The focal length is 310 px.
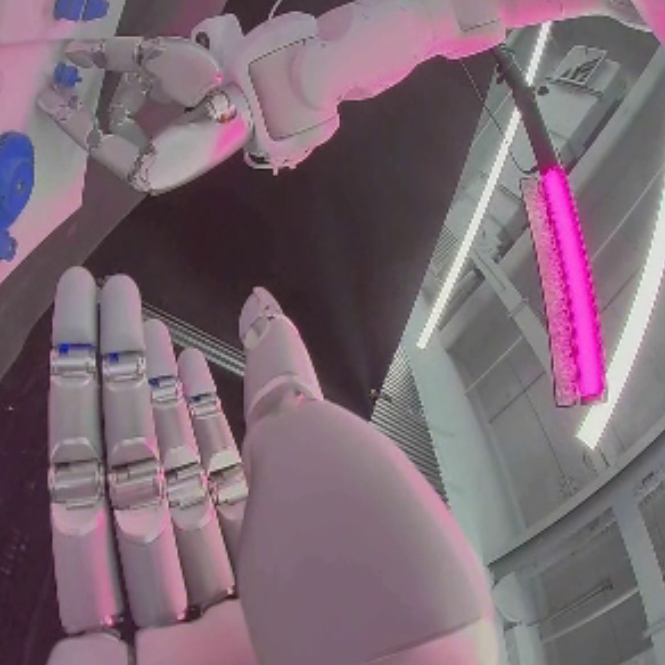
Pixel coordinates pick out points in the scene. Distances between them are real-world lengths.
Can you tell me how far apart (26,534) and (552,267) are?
1168 mm

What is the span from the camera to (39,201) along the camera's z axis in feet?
0.641

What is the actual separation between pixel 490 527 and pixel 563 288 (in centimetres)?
184.4

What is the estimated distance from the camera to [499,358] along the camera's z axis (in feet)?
8.636

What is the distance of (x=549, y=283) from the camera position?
0.512 metres

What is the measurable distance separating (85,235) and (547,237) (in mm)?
771

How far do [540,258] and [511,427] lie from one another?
2.359m

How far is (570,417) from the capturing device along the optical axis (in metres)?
1.970

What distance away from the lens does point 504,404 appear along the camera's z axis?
2.526 m

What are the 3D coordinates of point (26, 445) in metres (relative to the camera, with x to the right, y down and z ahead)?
(-0.710, 0.174, 0.462)

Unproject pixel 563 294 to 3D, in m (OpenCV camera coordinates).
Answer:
(0.432, -0.074, 0.497)

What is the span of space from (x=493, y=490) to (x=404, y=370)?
107.3cm

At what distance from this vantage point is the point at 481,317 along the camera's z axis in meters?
2.914

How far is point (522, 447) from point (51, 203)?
2.925 meters

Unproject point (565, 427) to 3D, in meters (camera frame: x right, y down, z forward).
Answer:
(1.837, 0.490, 1.985)

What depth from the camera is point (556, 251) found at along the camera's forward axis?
511 mm

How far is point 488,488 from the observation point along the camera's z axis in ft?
6.779

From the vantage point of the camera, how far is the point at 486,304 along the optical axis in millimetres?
2887
